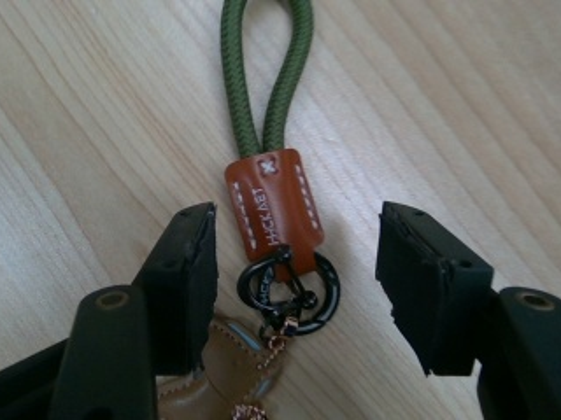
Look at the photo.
Order the surface at column 439, row 268 and the keychain at pixel column 272, row 203 by distance to the camera: which is closest? -> the surface at column 439, row 268
Looking at this photo, what's the depth of the surface at column 314, row 237? (Unit: meters) -> 0.120 meters
What's the distance from my viewpoint to the surface at column 558, row 219? (Unit: meters) -> 0.135 meters
Would the surface at column 547, row 175 be more than 0.06 meters from the camera in this shot? Yes or no? -> yes
How far into the scene is the surface at column 202, row 153, counting from the camera? (Unit: meters) -> 0.128 meters
How far does the surface at column 519, row 133 lie from the point of view of this shot? (Unit: meters) -> 0.136 meters
Check whether the distance from the camera to the surface at column 253, row 398 exceeds 0.057 meters. Yes or no? -> yes
Taking depth into account, what's the distance between the keychain at pixel column 272, row 203 and the surface at column 558, row 219? (Unit: meters) -> 0.101 meters
